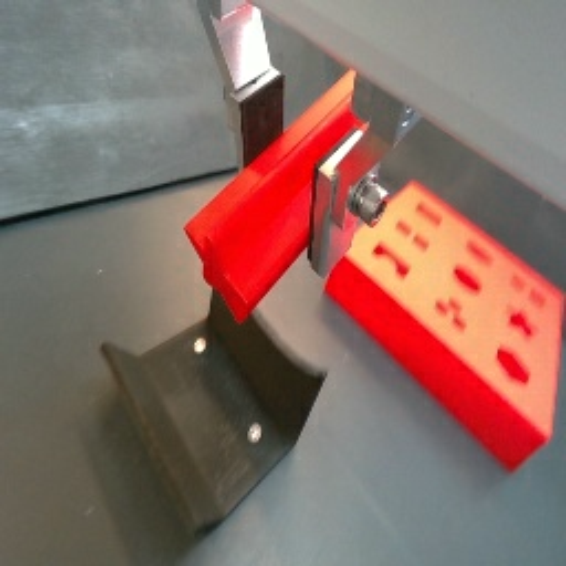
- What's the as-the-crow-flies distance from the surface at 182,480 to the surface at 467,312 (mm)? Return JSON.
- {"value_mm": 315}
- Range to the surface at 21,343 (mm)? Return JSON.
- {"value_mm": 268}
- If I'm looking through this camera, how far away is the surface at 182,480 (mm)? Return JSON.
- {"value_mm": 214}
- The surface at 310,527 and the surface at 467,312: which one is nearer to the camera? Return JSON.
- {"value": "surface at 310,527"}
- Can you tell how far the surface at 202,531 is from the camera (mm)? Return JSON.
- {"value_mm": 229}
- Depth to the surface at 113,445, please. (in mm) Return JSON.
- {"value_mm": 245}
